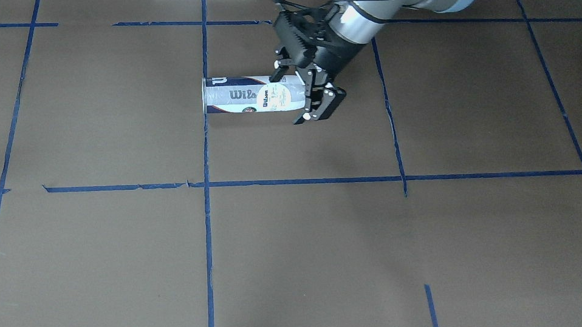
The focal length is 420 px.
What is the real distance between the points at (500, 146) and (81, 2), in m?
1.002
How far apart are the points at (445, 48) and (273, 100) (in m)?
0.470
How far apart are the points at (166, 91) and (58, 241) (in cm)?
36.8
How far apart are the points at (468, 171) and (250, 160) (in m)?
0.456
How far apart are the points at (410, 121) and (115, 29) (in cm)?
69.7
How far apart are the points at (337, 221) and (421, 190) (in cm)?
18.8
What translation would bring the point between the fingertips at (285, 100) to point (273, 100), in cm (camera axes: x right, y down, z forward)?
-0.9, -1.0, 12.8
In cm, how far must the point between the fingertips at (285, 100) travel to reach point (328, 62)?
13.3
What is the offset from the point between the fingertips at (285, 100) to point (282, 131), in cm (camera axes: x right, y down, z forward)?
1.3, 5.2, 16.4
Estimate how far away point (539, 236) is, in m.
0.816
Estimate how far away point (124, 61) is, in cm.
94.1
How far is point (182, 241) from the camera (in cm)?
78.5
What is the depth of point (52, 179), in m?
0.821
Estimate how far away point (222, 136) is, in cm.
87.9
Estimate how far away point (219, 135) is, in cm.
87.9
